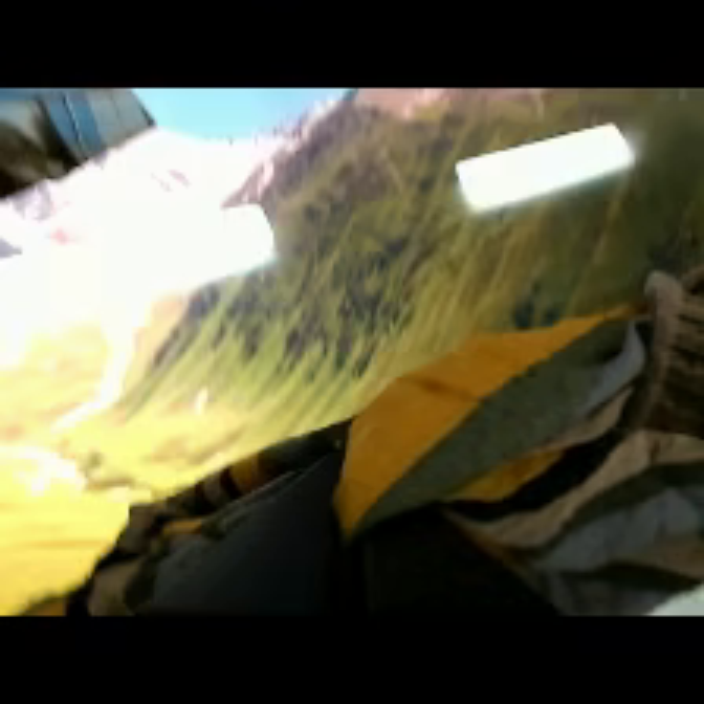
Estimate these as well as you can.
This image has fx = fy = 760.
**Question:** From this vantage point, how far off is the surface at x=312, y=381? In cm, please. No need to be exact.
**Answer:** 69 centimeters.

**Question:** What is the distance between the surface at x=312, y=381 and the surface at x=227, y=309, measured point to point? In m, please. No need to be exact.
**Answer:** 0.10 meters.

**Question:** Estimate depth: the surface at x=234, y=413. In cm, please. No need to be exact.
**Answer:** 65 centimeters.

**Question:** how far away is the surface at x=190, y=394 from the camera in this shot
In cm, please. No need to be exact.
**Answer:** 63 centimeters.

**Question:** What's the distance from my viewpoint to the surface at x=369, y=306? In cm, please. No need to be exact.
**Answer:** 73 centimeters.

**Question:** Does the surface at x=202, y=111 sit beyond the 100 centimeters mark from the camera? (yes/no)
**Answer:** No.

